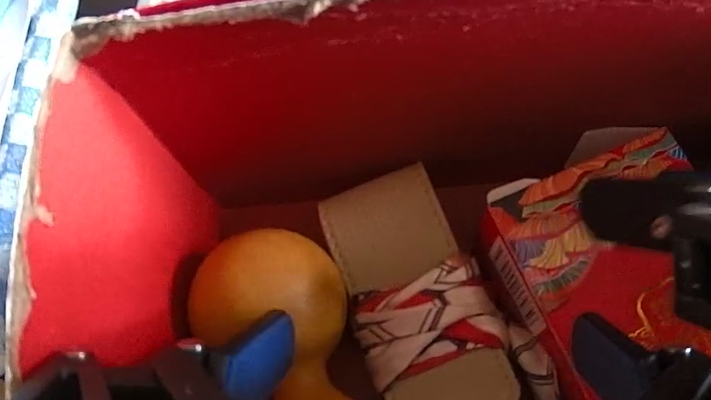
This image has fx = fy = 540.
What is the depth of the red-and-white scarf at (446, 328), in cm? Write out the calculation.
Physical span ≈ 6.8 cm
Endpoints: (355, 305), (547, 355)
Span in pixels = √((547 - 355)² + (355 - 305)²) = 198 px
Depth = focal length × physical span / span in pixels = 540 × 6.8 / 198 = 18.5 cm
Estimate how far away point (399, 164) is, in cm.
20.4
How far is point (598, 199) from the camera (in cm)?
12.9
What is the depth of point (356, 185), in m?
0.22
